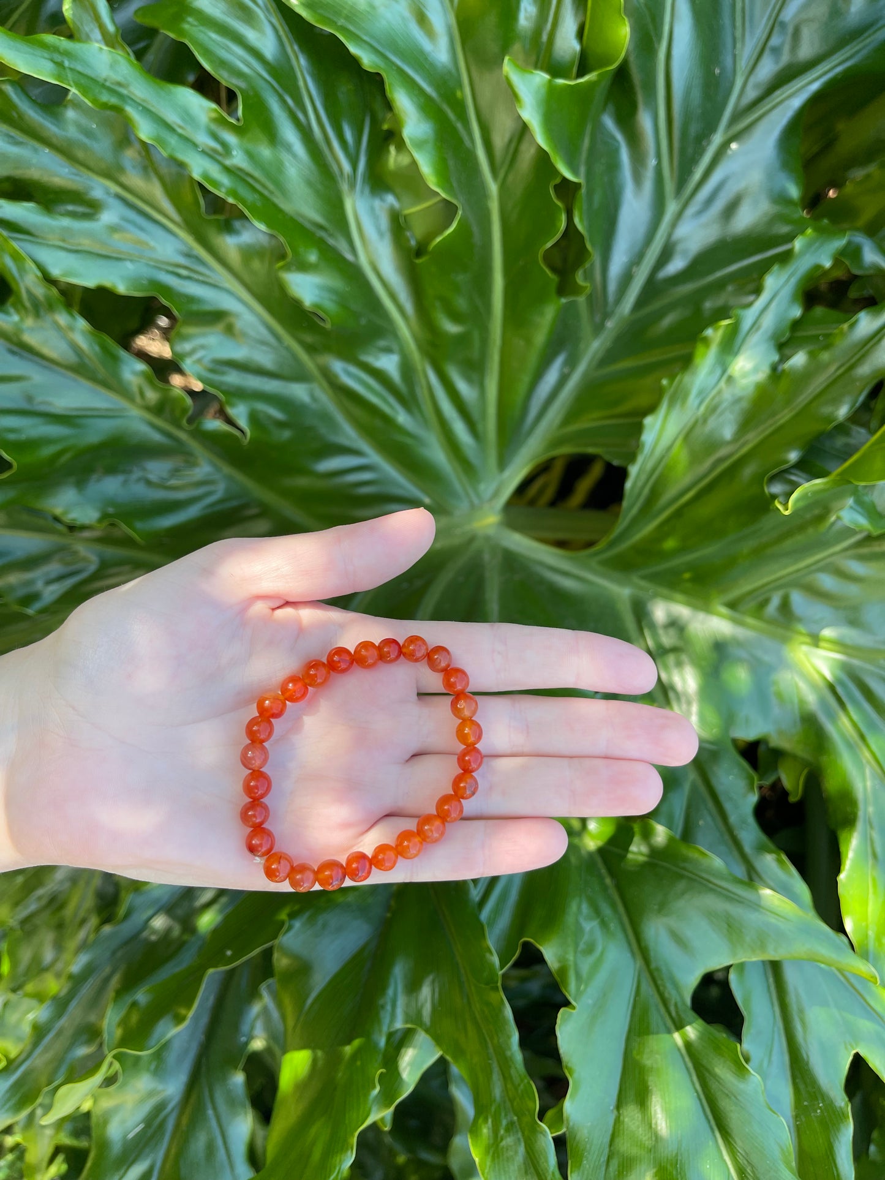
Q: I'm wondering whether the carnelian bracelet seen at [405, 838] is less wide than 4 cm.
A: no
